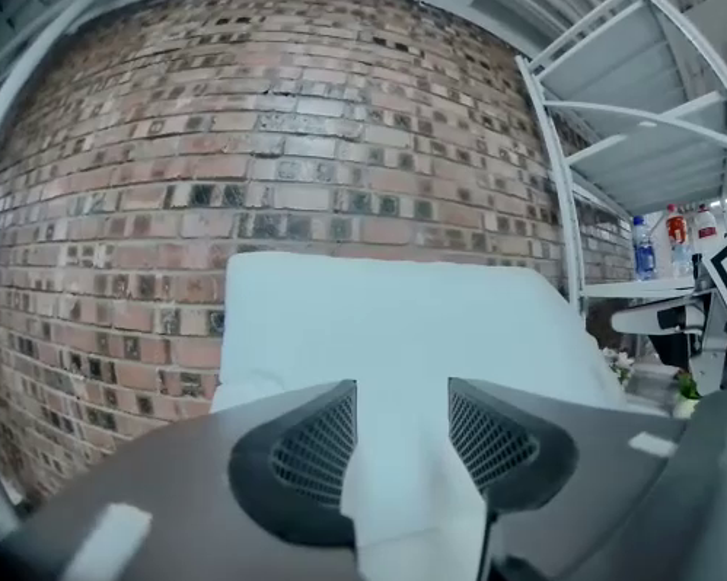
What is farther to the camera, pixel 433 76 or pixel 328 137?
pixel 433 76

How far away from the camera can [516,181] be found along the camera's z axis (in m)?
0.524

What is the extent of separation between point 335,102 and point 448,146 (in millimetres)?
310

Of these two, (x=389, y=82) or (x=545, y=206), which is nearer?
(x=389, y=82)

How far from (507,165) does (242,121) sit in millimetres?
733

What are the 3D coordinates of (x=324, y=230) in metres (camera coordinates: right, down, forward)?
(-0.079, -0.116, 0.424)

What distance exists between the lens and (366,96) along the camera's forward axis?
1.457ft

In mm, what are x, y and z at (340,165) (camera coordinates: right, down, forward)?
(-57, -267, 431)

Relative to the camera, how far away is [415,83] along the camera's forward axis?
1.549 feet

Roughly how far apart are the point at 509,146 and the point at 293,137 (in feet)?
2.135

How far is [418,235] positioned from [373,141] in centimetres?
24.6

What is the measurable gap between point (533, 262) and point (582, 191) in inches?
21.87

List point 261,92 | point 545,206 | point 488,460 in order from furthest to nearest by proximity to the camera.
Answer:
point 545,206 → point 261,92 → point 488,460

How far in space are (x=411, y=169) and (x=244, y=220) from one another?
14.91 inches

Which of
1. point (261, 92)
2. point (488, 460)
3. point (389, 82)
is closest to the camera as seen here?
point (488, 460)

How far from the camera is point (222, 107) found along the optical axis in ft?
1.257

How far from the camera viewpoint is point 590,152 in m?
0.371

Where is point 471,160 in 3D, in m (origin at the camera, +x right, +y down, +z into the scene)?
(0.287, -0.357, 0.494)

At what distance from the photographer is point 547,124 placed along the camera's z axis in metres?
0.461

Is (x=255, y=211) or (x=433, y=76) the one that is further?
(x=433, y=76)

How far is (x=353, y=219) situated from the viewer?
17.09 inches

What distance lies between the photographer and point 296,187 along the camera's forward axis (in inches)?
16.35

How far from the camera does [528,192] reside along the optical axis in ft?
1.749
